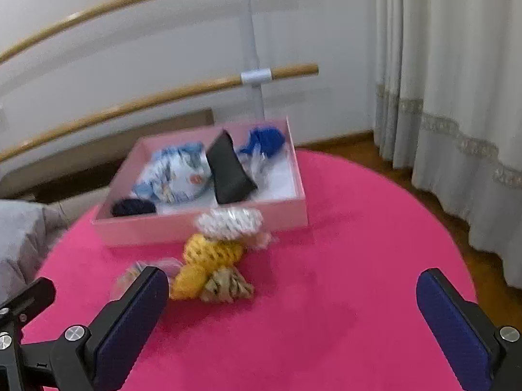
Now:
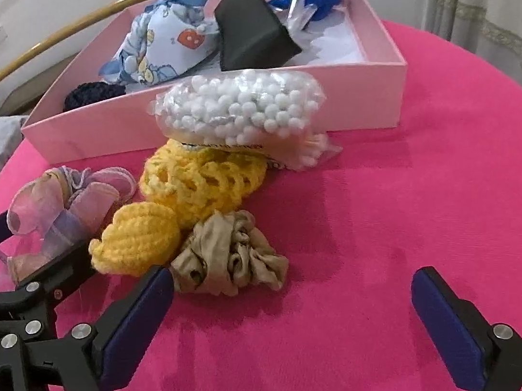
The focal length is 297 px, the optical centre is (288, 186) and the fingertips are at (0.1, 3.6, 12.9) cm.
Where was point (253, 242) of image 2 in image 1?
[239, 279]
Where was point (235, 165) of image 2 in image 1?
[229, 248]
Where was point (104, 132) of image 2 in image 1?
[151, 232]
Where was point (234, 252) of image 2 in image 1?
[231, 281]
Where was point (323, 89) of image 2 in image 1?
[264, 216]
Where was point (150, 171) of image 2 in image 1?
[191, 251]
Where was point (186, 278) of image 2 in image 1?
[212, 293]
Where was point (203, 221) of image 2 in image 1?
[217, 271]
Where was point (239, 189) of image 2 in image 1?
[232, 259]
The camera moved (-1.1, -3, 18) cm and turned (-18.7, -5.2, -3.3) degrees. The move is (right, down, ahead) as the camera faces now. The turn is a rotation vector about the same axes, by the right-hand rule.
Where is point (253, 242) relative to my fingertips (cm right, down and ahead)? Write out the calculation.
Same point in image 1: (239, 279)
Lens distortion: too large to triangulate
Depth ≈ 12.6 cm
Right of the camera = (x - centre x) * depth / focal length = (253 - 288) * 12.6 / 297 = -1.5 cm
Down from the camera = (y - centre y) * depth / focal length = (242 - 186) * 12.6 / 297 = 2.4 cm
Offset = (right, down, depth) - fingertips = (-1.5, 2.4, 12.6) - (0.1, 3.6, 12.9) = (-1.6, -1.2, -0.3) cm
If I closed now, would that point be between the fingertips? maybe
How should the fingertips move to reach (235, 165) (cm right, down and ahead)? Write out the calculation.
Same point in image 1: (229, 248)
Lens distortion: too large to triangulate
Depth ≈ 13.8 cm
Right of the camera = (x - centre x) * depth / focal length = (235 - 288) * 13.8 / 297 = -2.5 cm
Down from the camera = (y - centre y) * depth / focal length = (165 - 186) * 13.8 / 297 = -1.0 cm
Offset = (right, down, depth) - fingertips = (-2.5, -1.0, 13.8) - (0.1, 3.6, 12.9) = (-2.6, -4.6, 0.9) cm
If I closed now, would that point be between the fingertips? no
